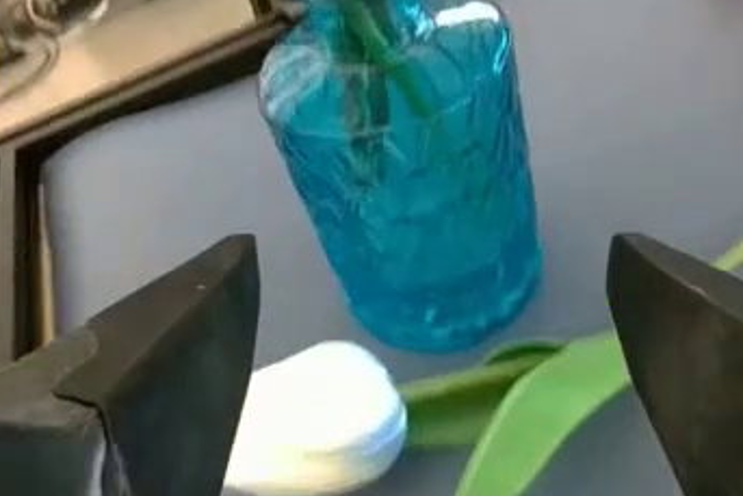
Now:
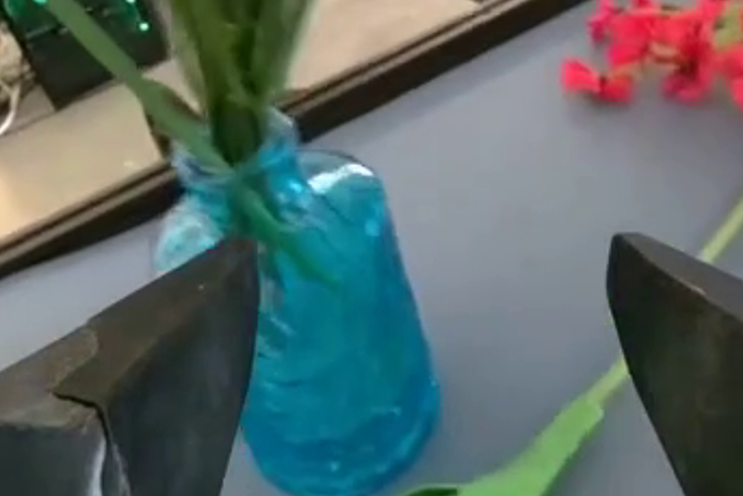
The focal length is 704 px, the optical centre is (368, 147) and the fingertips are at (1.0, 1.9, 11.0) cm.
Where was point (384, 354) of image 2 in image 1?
[497, 200]
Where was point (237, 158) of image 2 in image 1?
out of view
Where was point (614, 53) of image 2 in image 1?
out of view
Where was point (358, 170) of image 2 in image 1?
[480, 9]
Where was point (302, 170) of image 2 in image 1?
out of view
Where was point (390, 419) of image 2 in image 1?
[495, 273]
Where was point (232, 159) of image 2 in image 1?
out of view
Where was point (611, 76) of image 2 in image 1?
out of view
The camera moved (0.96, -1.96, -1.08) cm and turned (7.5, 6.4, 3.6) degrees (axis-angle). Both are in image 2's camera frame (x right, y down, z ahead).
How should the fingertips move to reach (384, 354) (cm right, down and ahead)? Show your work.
In image 1: (497, 200)
Lens distortion: small
With the camera's turn undone = (497, 200) rotated by (-7.5, -6.4, -3.6) degrees = (425, 287)
Disparity in y = 287 − 354 = -67 px
Pixels from centre = 287 − 147 = 140 px
Depth = (focal length × move down − pixels from centre × move ahead) ÷ disparity = (704 × (-1.96) − 140 × (-1.08)) ÷ (-67) = (-1379.84 − (-151.2)) ÷ (-67) = -1228.64 ÷ (-67) = 18.3 cm
Right of the camera = (x − centre x) × depth ÷ focal length = (384 − 368) × 18.3 ÷ 704 = 0.4 cm
Down from the camera = (y − centre y) × depth ÷ focal length = (354 − 147) × 18.3 ÷ 704 = 5.4 cm
From the fingertips = (right, down, depth) − fingertips = (0.4, 5.4, 18.3) − (1.0, 1.9, 11.0) = (-0.6, 3.5, 7.3) cm
Between the fingers? no
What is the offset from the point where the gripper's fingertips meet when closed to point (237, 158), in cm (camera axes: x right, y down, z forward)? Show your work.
In image 1: out of view, so can't triangulate
Estimated depth ≈ 15.6 cm
Right of the camera = (x − centre x) × depth ÷ focal length = (237 − 368) × 15.6 ÷ 704 = -2.9 cm
Down from the camera = (y − centre y) × depth ÷ focal length = (158 − 147) × 15.6 ÷ 704 = 0.2 cm
From the fingertips = (right, down, depth) − fingertips = (-2.9, 0.2, 15.6) − (1.0, 1.9, 11.0) = (-3.9, -1.7, 4.6) cm
Between the fingers? no
